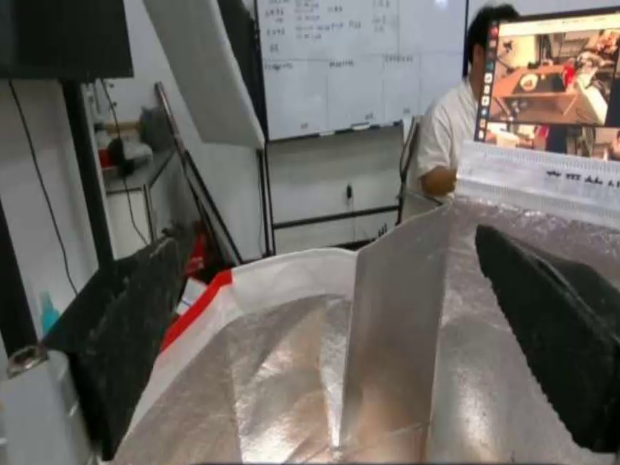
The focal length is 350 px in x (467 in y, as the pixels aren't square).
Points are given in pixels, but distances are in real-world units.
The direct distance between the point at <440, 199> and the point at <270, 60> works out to 1.43 meters.
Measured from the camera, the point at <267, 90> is 2.53 meters away.
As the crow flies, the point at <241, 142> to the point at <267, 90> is 0.99 meters.
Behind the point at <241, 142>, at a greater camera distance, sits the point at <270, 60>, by 0.83 meters.
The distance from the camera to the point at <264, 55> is 2.46 meters.
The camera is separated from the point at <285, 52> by 2.48 meters.
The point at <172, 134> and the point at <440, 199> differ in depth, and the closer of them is the point at <440, 199>.
